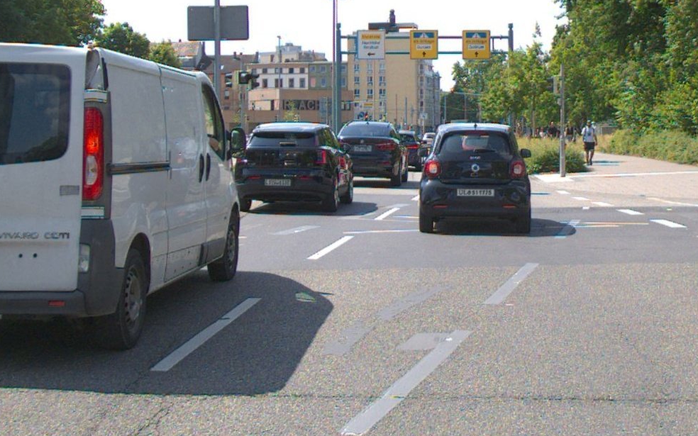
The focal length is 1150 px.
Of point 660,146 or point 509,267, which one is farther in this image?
point 660,146

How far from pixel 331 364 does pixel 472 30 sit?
64.5 meters

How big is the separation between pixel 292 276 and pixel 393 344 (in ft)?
11.7

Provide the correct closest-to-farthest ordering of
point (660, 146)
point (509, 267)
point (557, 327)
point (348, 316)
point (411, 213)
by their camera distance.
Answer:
point (557, 327) < point (348, 316) < point (509, 267) < point (411, 213) < point (660, 146)

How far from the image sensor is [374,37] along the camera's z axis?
231 feet

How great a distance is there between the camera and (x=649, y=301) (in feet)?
33.1

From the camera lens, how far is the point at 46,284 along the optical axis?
268 inches

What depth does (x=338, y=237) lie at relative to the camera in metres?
15.5

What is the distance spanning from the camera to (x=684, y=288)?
10.8 metres

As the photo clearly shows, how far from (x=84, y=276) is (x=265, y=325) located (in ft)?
7.42

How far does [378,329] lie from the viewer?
28.3 ft

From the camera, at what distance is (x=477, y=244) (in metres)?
14.7

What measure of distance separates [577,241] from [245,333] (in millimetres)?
7666

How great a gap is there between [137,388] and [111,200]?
1145 mm

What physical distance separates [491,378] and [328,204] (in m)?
13.2

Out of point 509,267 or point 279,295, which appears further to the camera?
point 509,267

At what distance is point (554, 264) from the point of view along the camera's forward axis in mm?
12896

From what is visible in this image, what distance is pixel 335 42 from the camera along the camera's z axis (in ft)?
215

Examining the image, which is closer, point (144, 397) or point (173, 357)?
point (144, 397)

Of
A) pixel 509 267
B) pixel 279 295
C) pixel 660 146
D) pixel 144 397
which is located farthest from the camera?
pixel 660 146

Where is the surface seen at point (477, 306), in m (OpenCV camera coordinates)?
(1.09, 0.71, 9.70)

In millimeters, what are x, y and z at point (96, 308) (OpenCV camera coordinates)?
(-1493, 507, 7019)

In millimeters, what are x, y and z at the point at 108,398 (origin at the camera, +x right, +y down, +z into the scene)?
(-1334, 954, 6604)
